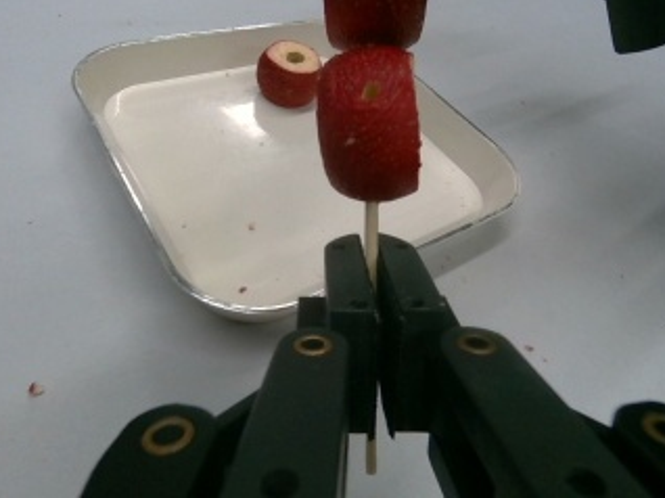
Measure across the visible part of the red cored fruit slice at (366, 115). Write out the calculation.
True size ≈ 2.4 cm
Edge pixels: (360, 49), (375, 199)
Size in the image = √((375 - 360)² + (199 - 49)²) = 151 px
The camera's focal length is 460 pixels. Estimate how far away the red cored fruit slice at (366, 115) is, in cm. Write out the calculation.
Distance = focal length × true size / size in the image = 460 × 2.4 / 151 = 7.3 cm
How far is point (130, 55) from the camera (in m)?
0.200
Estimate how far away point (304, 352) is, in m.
0.067
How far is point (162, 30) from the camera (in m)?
0.246
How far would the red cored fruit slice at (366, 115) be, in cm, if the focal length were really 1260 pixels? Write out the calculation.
Distance = focal length × true size / size in the image = 1260 × 2.4 / 151 = 20.0 cm
